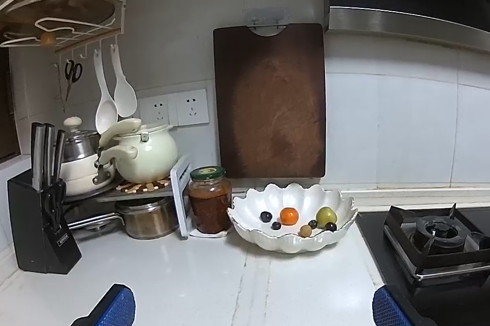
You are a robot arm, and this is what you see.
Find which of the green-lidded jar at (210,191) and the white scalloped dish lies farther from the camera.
My answer is the white scalloped dish.
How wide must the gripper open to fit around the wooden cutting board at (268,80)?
26 cm
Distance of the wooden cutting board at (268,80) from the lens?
Maybe 65 cm.
